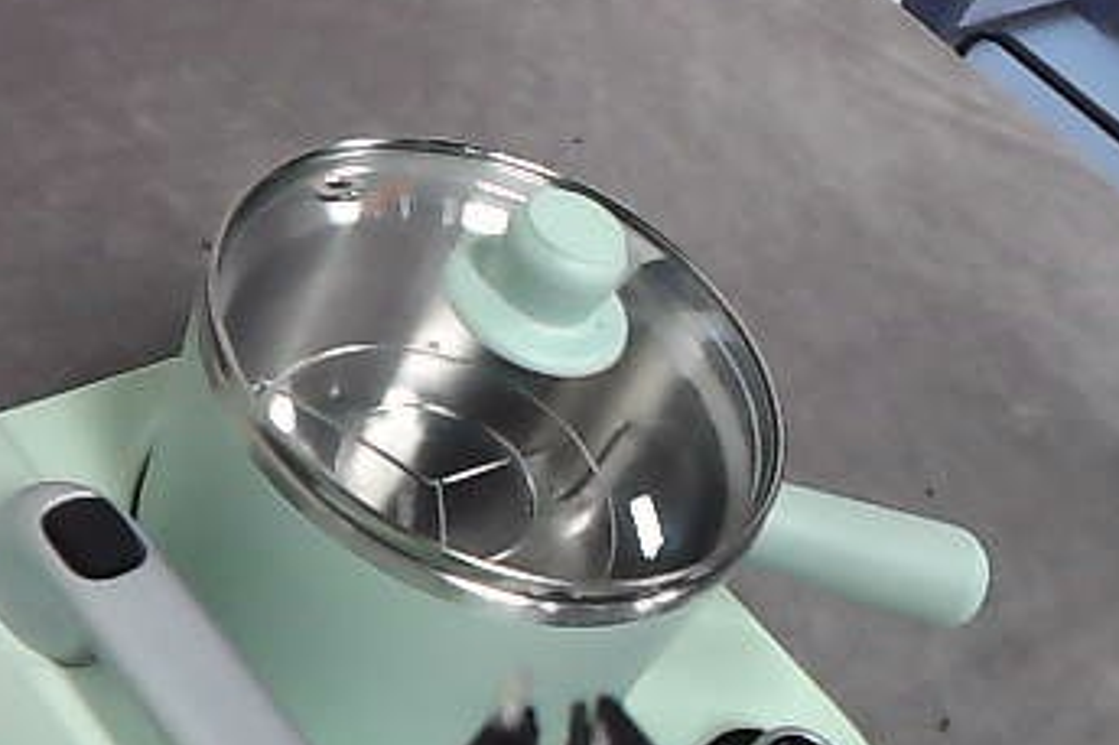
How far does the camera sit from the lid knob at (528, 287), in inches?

13.9 inches

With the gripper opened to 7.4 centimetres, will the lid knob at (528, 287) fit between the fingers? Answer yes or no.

Yes

